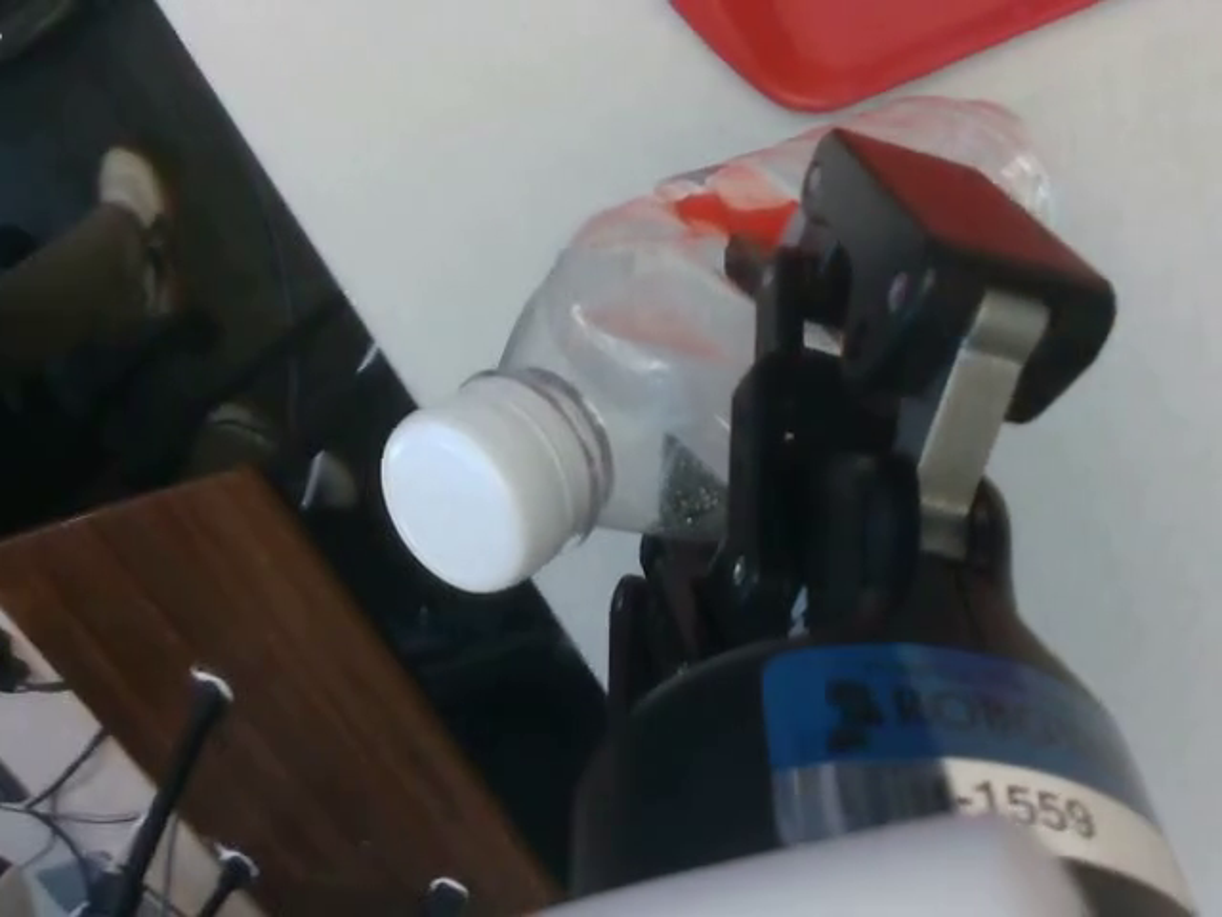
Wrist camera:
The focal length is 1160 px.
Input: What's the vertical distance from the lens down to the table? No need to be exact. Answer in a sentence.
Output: The camera is 42 centimeters above the table.
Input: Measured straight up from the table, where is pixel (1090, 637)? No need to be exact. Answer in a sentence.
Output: Relative to the table, the height of pixel (1090, 637) is 0 centimeters.
